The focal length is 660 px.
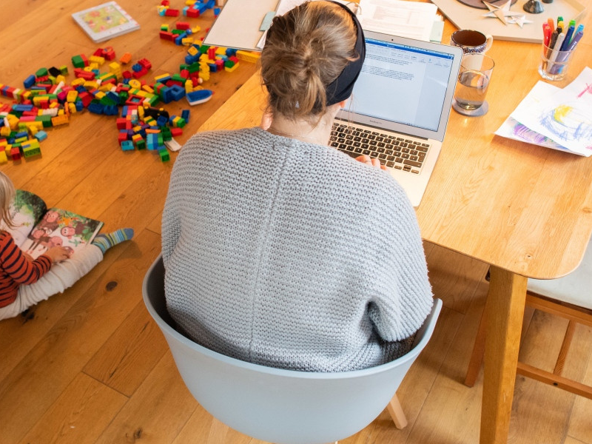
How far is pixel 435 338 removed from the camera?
6.63ft

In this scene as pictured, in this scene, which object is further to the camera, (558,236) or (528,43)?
(528,43)

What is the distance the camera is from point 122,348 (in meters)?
2.01

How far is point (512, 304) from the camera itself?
1368mm

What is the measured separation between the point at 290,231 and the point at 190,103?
1.87 metres

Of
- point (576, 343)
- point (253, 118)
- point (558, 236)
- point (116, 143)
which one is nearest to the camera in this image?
point (558, 236)

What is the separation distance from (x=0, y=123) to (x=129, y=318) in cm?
114

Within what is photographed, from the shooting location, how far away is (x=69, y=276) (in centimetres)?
213

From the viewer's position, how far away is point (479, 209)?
54.3 inches

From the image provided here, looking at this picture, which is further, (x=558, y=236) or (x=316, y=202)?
(x=558, y=236)

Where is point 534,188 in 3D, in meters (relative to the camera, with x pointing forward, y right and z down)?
(1.42, 0.51, -0.07)

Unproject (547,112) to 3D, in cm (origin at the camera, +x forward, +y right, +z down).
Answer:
(157, 60, -26)

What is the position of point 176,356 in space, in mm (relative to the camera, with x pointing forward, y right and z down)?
(1258, -228, 255)

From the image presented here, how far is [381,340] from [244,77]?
1891 mm

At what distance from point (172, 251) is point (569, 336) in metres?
1.15

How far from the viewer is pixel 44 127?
2.72 m

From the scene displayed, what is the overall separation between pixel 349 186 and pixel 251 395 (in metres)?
0.43

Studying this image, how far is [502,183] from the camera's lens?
1428 mm

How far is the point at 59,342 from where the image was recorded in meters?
2.03

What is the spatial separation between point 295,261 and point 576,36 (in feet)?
3.35

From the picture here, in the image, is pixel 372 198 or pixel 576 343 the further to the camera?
pixel 576 343

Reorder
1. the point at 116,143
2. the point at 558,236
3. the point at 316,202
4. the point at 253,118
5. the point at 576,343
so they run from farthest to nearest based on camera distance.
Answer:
the point at 116,143
the point at 576,343
the point at 253,118
the point at 558,236
the point at 316,202

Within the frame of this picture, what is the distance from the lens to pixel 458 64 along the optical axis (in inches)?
55.1
